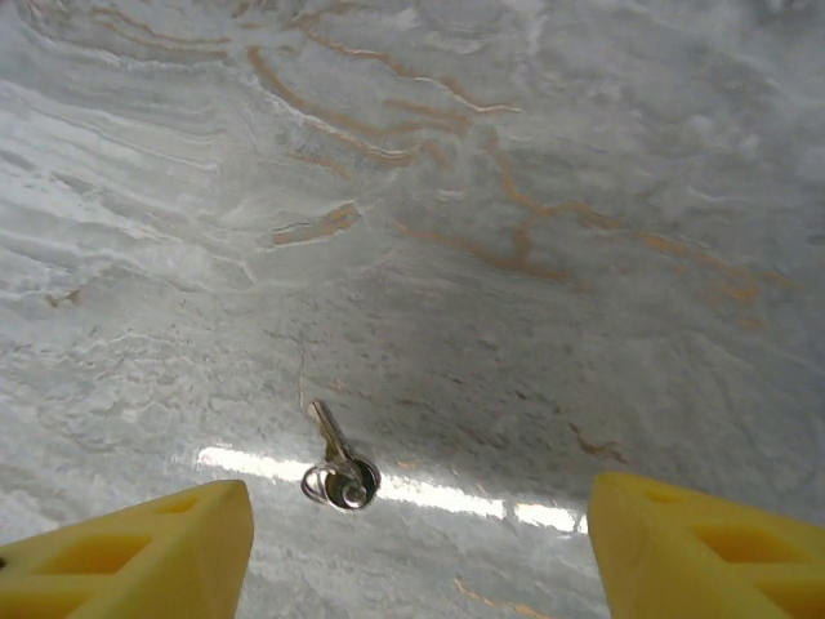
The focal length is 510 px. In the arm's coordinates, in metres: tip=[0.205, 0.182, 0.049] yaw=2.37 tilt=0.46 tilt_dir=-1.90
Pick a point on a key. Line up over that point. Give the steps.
Key: pixel (339, 467)
Going straight down, the gripper lands at: (448, 443)
Offset right in the image ≈ -0.030 m
Offset up in the image ≈ -0.008 m
Image right, in the arm's axes = (cos(yaw), sin(yaw)) = (cos(2.37), sin(2.37)) = (-0.717, 0.697)
Image up, in the arm's axes = (-sin(yaw), cos(yaw)) = (-0.697, -0.717)
Move = offset right × image right + offset up × image up = -0.030 × (-0.717, 0.697) + (-0.008) × (-0.697, -0.717) = (0.027, -0.015) m
Goal = tip + move = (0.205, 0.182) + (0.027, -0.015) = (0.232, 0.167) m
Length of the move = √(0.027² + (-0.015)²) = 0.031 m
Lined up to begin with (within 0.02 m)? 0.031 ≥ 0.02, so no
